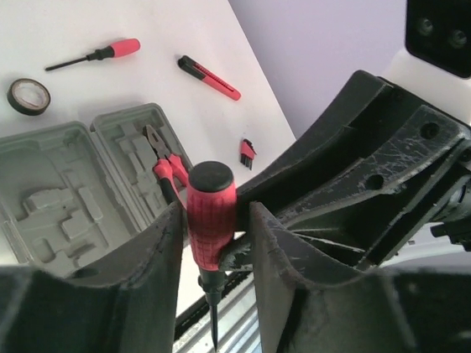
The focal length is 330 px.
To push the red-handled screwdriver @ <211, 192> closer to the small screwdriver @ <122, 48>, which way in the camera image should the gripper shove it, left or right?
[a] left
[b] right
a
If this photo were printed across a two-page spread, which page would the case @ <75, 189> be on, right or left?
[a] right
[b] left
b
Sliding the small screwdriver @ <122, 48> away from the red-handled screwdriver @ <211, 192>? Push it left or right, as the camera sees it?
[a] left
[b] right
a
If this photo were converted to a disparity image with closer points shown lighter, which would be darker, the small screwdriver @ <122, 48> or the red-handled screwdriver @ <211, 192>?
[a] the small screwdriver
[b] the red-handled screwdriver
a
